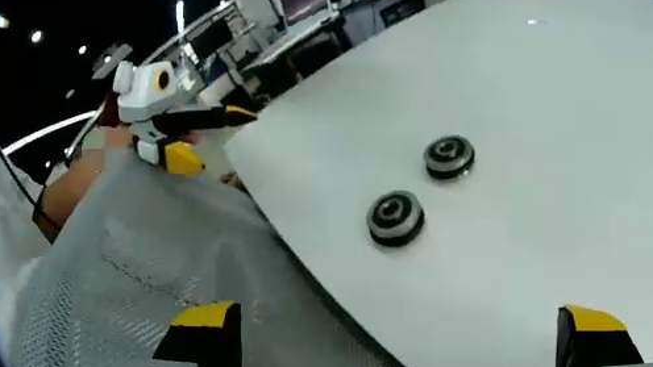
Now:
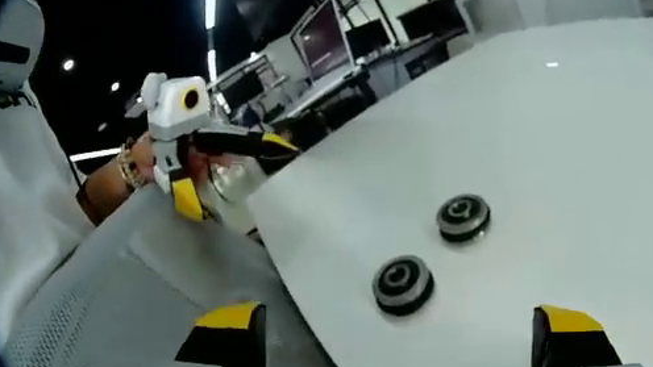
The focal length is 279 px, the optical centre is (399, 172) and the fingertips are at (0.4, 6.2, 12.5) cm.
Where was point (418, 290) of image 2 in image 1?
[410, 223]
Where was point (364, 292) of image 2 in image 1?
[357, 225]
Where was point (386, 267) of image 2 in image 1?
[379, 201]
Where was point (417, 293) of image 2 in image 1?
[410, 227]
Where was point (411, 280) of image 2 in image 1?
[404, 214]
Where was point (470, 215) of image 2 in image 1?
[456, 154]
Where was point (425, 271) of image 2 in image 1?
[417, 206]
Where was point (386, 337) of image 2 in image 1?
[383, 270]
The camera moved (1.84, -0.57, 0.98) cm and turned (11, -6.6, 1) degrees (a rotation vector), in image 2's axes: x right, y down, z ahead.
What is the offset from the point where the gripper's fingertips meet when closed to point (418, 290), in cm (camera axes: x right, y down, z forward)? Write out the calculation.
Match in image 1: (410, 223)
Lens distortion: small
With the camera's turn undone = (410, 223) rotated by (-11, 6.6, -1) degrees = (446, 282)
Disparity in x = 446 - 418 = 28 px
Pixels from centre = 446 - 399 = 47 px
Depth = (focal length * move right - pixels from centre * move ahead) / disparity = (279 * 1.84 - 47 * 0.98) / 28 = (513.36 - 46.06) / 28 = 467.3 / 28 = 16.7 cm
Right of the camera ≈ 1.2 cm
Down from the camera ≈ 7.5 cm
Offset = (right, down, depth) - fingertips = (1.2, 7.5, 16.7) - (0.4, 6.2, 12.5) = (0.8, 1.3, 4.2) cm
Between the fingers? no
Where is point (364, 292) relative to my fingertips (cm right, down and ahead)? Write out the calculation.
Match in image 1: (357, 225)
Lens distortion: too large to triangulate
Depth by eye ≈ 20.7 cm
Right of the camera ≈ -2.8 cm
Down from the camera ≈ 9.6 cm
Offset = (right, down, depth) - fingertips = (-2.8, 9.6, 20.7) - (0.4, 6.2, 12.5) = (-3.2, 3.4, 8.2) cm
Between the fingers? no
